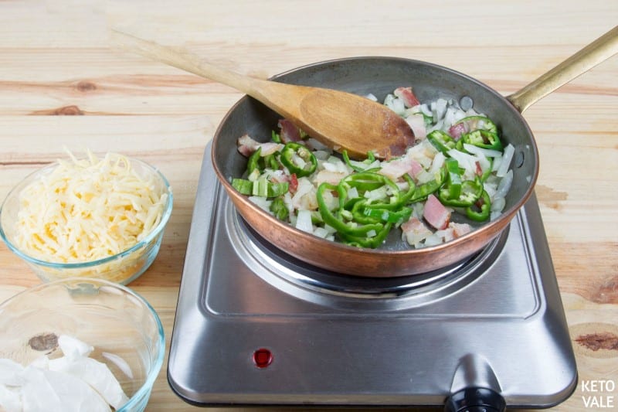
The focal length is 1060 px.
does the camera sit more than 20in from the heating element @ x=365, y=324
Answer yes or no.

Yes

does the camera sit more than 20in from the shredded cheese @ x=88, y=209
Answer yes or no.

Yes

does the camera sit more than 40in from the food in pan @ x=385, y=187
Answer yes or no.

No

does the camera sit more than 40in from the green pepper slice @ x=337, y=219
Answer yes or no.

No

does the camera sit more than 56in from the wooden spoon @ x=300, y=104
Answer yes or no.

No

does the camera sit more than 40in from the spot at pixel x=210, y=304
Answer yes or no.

No

